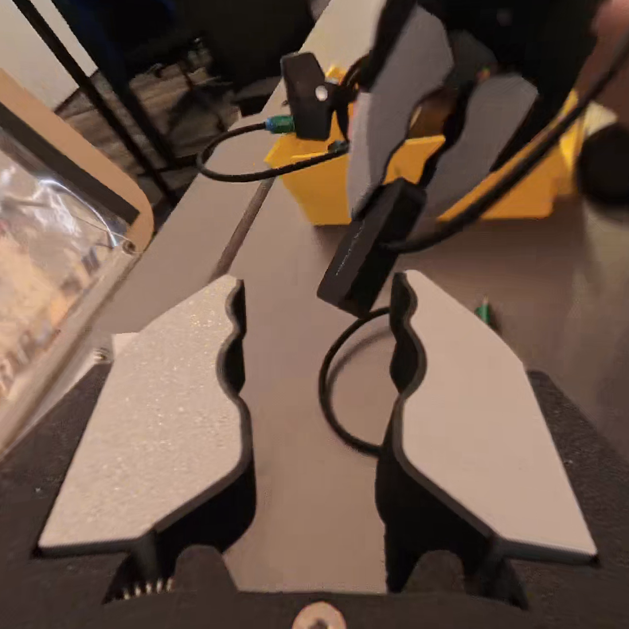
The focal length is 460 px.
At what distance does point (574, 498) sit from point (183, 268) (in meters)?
0.597

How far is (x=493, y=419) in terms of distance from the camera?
0.265 ft

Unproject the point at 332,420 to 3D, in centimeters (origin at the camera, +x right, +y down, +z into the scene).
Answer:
(1.5, 8.3, 36.4)

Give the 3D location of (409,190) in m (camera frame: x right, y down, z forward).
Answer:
(0.039, -0.050, 0.186)

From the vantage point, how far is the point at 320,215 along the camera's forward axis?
0.539 metres

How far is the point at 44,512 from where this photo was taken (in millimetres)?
66

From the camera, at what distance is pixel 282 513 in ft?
1.116

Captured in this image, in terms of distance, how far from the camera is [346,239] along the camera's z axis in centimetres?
22.1

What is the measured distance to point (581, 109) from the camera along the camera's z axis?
18.0 cm

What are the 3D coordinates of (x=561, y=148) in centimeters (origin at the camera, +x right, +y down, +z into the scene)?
(21.9, -14.7, 40.1)

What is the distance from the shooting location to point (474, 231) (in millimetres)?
453

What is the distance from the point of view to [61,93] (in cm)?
500.0

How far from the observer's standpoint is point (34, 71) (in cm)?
473.2
